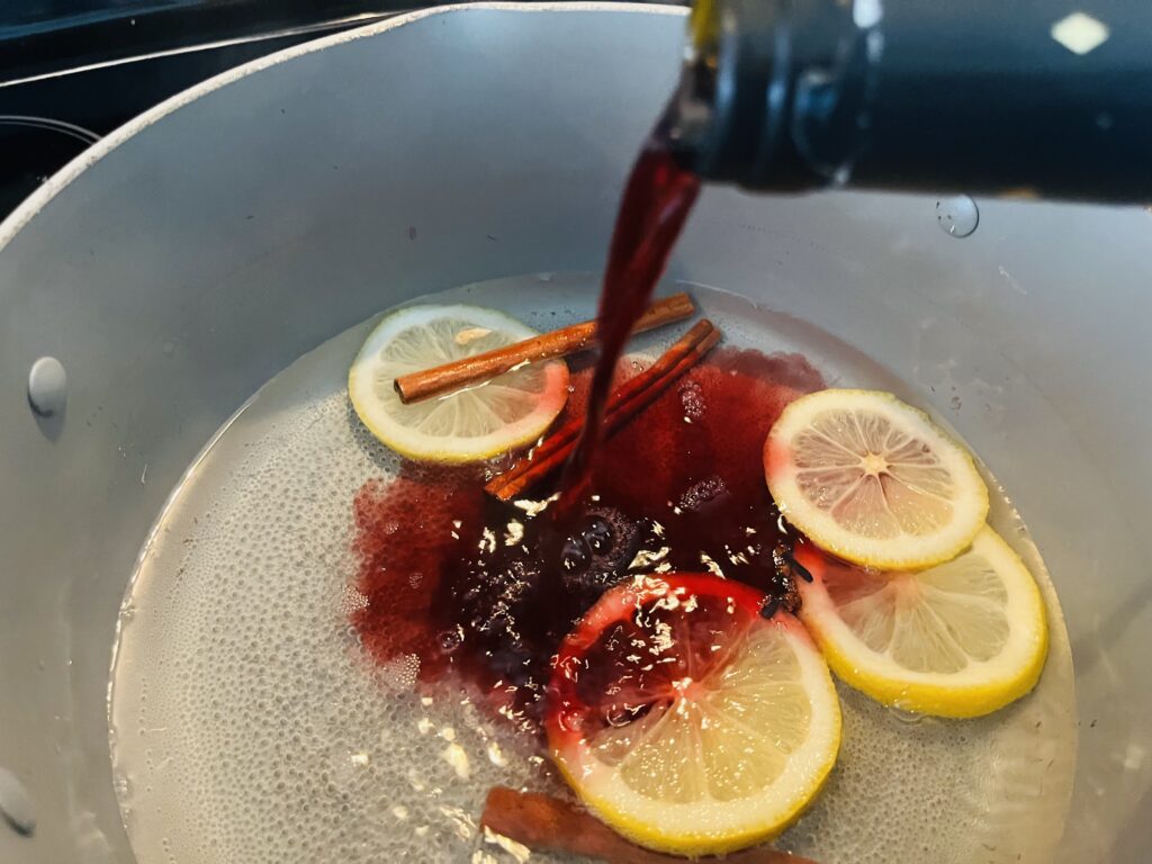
Operator: What does the cinnamon stick at x=529, y=351 measure lengthwise?
1: 25 cm
2: 43 cm
3: 14 cm
4: 8 cm
Robot: 4
Operator: To grasp the lemon slice at x=930, y=628, what opening width is needed?
1: 6 cm
2: 9 cm
Robot: 1
Operator: Between the lemon slice at x=930, y=628 and the cinnamon stick at x=529, y=351, what's the distance?
1: 21 cm
2: 12 cm
3: 4 cm
4: 7 cm
Robot: 2
Operator: Work out how far the cinnamon stick at x=529, y=351 is from the camera's viewpoint.
1: 17 cm
2: 36 cm
3: 25 cm
Robot: 2
